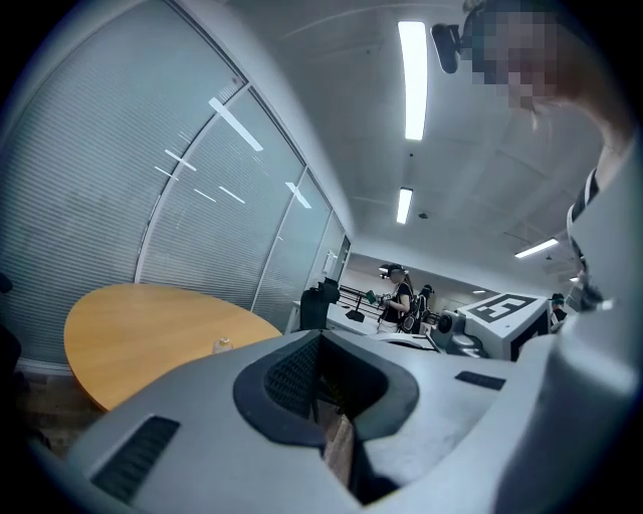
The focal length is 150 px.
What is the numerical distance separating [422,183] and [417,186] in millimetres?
140

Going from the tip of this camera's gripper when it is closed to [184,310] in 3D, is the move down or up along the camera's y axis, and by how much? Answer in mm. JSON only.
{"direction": "down", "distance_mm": 221}

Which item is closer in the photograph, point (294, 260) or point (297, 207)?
point (297, 207)

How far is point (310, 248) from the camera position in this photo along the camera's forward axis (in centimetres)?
240.1

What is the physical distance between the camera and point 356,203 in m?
3.88

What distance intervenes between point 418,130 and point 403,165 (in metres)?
1.55

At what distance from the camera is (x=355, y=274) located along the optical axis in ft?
19.24

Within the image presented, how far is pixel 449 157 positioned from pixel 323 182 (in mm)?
2297

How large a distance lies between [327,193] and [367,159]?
127.2 centimetres

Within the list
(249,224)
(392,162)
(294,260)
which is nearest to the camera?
(249,224)

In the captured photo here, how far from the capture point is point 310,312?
3.713 feet

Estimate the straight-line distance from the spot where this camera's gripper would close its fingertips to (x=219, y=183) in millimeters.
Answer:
1262

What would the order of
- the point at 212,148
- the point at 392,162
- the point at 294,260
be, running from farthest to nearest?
1. the point at 392,162
2. the point at 294,260
3. the point at 212,148

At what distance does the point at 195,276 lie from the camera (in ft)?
3.09

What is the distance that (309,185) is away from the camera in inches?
75.24

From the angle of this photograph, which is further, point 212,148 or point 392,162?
point 392,162

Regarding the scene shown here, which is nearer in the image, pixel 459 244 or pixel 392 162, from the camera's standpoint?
pixel 392 162

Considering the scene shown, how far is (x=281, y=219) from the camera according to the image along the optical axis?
1.64 metres

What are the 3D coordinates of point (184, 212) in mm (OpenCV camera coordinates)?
(-892, -297, 771)

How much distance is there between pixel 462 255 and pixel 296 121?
5.11 m

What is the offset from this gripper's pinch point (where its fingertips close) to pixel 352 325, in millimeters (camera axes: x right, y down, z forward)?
(329, 690, 1441)

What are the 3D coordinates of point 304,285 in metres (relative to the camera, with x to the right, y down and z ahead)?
(-0.275, 0.476, 2.534)

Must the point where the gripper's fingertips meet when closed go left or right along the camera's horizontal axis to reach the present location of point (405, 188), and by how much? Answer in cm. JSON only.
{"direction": "right", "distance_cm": 136.7}

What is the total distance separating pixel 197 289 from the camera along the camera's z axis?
971 mm

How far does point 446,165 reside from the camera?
80.31 inches

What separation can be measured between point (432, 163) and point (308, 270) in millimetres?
3007

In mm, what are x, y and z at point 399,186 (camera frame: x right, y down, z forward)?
(1764, -1617, 3021)
